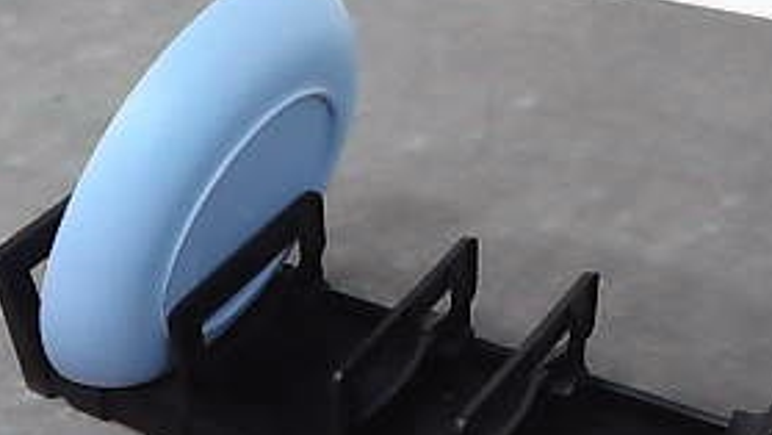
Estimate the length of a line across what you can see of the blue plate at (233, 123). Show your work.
Real span ≈ 18.4 cm
Edges: (46, 348), (343, 4)
Span in pixels = sqrt((343 - 46)^2 + (348 - 4)^2) = 454 px
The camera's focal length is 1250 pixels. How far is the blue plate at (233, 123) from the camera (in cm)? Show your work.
Depth = focal length * real span / span in pixels = 1250 * 18.4 / 454 = 50.7 cm
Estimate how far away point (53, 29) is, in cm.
92.2
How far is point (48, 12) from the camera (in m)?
0.94
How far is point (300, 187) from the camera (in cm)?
55.3
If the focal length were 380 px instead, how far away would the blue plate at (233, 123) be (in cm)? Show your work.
Depth = focal length * real span / span in pixels = 380 * 18.4 / 454 = 15.4 cm
